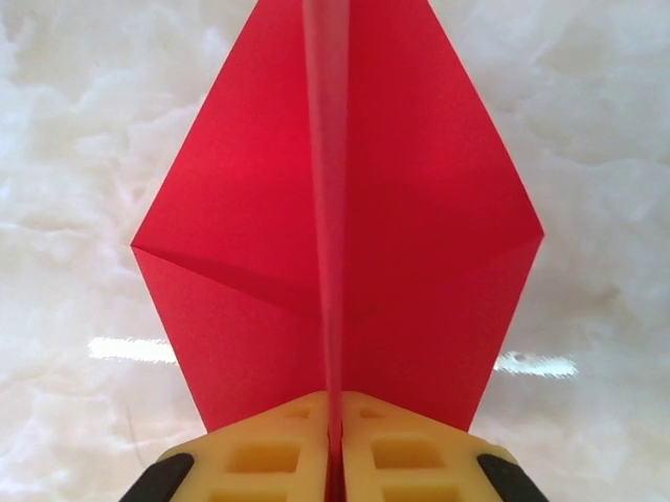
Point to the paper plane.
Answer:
(335, 209)

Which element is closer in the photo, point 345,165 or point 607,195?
point 345,165

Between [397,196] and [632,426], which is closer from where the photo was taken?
[397,196]

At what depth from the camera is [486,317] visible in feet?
0.34

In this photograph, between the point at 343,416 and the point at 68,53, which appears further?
the point at 68,53

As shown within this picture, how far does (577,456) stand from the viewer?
12.8 cm

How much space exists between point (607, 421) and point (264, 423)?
4.55 inches

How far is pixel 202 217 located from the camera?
0.339ft

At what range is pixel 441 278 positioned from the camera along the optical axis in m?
0.10

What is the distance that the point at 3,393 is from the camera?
0.13m

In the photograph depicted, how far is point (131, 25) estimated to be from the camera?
0.15 meters

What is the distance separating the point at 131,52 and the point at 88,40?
0.02m

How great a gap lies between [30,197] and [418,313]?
0.14 metres

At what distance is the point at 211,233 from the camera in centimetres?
10.3

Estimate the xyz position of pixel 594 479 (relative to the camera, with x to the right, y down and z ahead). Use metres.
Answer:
(0.080, 0.070, 0.127)

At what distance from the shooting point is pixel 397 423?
0.07 metres

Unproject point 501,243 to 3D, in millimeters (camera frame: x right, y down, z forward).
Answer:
(42, -3, 104)

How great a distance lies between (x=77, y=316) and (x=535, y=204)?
15.8 cm
